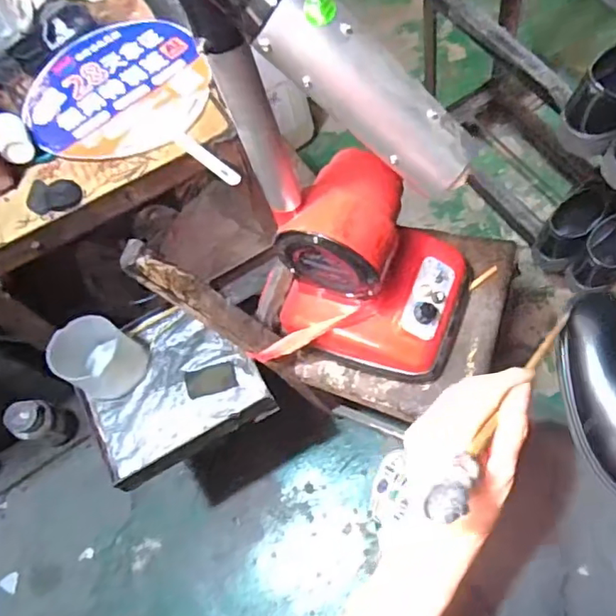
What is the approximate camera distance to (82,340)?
793 millimetres

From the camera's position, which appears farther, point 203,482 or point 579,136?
point 203,482

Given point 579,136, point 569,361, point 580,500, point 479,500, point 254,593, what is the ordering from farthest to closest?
point 254,593, point 579,136, point 580,500, point 569,361, point 479,500

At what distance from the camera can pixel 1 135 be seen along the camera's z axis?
69.2 cm

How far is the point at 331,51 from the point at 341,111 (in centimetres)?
3.9

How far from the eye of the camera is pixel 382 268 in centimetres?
59.5

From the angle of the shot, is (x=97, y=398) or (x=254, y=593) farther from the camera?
(x=254, y=593)

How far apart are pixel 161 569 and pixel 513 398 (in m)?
0.785

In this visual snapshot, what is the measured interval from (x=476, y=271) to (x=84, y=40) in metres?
0.570

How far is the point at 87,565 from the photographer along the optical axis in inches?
37.41

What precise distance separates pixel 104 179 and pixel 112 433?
0.323m

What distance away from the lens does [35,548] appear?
98.5 centimetres

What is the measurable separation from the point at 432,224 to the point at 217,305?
2.026 ft

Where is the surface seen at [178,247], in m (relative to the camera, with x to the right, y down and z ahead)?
(-0.204, -0.095, 0.987)

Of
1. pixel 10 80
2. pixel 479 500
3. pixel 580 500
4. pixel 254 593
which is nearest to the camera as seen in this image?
pixel 479 500

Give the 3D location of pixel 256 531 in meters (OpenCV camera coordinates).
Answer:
(-0.078, 0.379, 0.921)

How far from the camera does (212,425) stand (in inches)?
29.22

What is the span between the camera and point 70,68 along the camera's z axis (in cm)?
74.6

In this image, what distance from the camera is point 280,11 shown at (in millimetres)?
359

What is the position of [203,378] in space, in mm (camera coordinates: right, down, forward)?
(-132, 100, 776)

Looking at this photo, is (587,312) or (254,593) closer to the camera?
(587,312)

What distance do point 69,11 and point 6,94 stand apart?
0.430 ft

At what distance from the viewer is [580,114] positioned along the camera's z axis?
0.610m
